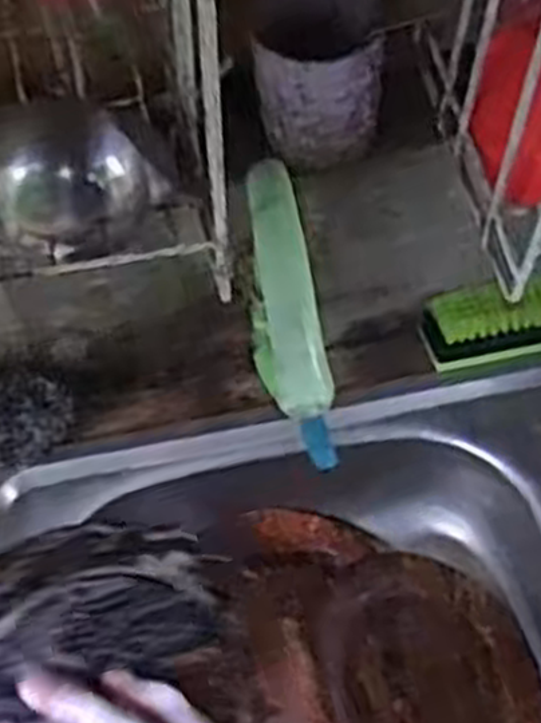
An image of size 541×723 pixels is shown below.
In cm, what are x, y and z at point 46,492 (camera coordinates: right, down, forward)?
(-17.3, 10.1, 79.9)

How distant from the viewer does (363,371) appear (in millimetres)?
824

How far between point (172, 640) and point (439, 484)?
404 millimetres

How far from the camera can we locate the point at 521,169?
581mm

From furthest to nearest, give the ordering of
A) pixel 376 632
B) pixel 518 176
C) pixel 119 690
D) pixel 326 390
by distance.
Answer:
pixel 376 632
pixel 518 176
pixel 326 390
pixel 119 690

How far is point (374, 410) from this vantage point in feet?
2.694

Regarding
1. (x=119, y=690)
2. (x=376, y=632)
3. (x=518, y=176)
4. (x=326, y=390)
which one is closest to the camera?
(x=119, y=690)

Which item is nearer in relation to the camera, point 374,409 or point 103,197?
point 103,197

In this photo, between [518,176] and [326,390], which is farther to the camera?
[518,176]

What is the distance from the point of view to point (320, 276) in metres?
0.808

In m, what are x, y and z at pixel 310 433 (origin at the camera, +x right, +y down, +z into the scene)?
(0.020, 0.036, 0.523)

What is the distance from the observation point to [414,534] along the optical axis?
0.868 metres

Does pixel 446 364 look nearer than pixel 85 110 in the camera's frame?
No

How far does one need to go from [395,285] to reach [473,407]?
0.114 meters

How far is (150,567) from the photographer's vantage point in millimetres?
506

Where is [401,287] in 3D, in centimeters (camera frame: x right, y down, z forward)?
(10.3, -5.8, 81.4)

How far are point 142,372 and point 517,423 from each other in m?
0.301

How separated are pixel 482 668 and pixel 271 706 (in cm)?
34.8

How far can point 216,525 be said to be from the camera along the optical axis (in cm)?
90.3

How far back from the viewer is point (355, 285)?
81.3 centimetres

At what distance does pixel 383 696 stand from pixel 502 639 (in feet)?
0.385

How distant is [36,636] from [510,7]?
0.403 m

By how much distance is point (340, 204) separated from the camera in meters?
0.790
